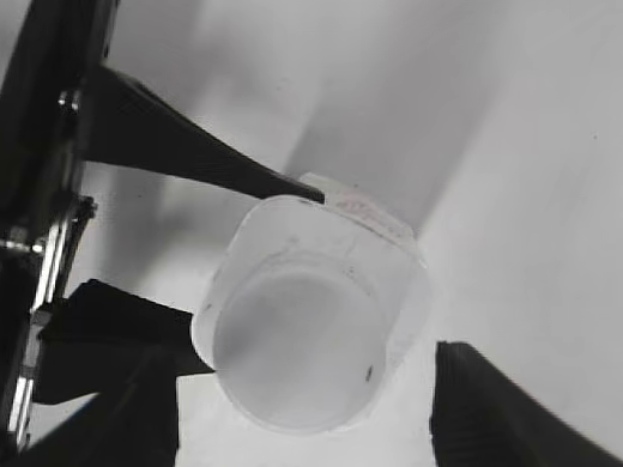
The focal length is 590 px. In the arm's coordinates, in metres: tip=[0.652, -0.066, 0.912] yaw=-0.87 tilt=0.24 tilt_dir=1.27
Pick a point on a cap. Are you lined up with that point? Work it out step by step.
Cap: at (296, 346)
Where the gripper would land: (311, 368)
Offset right in the picture ≈ -0.003 m
Offset up in the picture ≈ 0.005 m
Picture right, in the arm's axes = (cos(yaw), sin(yaw)) = (cos(-0.87), sin(-0.87)) = (0.645, -0.764)
Picture up, in the arm's axes = (-sin(yaw), cos(yaw)) = (0.764, 0.645)
Move = offset right · picture right + offset up · picture up = -0.003 · (0.645, -0.764) + 0.005 · (0.764, 0.645) = (0.002, 0.006) m
New position = tip + move = (0.652, -0.066) + (0.002, 0.006) = (0.654, -0.060) m
Distance to move = √(0.002² + 0.006²) = 0.006 m
Lined up (within 0.02 m)? 0.006 < 0.02, so yes
